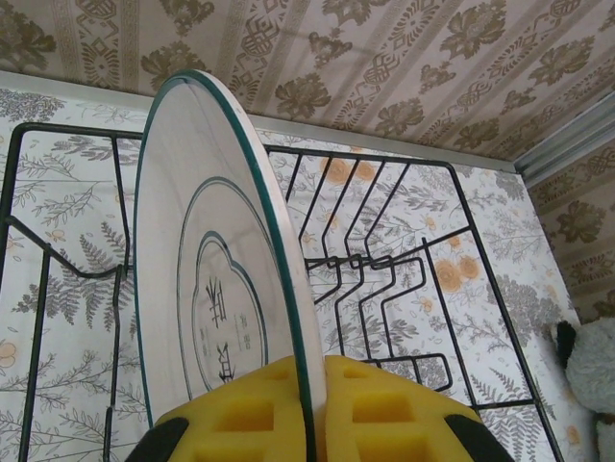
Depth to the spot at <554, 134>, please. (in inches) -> 23in.
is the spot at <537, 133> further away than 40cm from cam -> Yep.
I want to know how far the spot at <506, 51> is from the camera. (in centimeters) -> 42cm.
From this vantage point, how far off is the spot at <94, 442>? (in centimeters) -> 25cm.
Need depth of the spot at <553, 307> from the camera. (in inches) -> 19in.
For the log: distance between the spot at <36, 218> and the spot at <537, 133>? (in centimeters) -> 65cm.
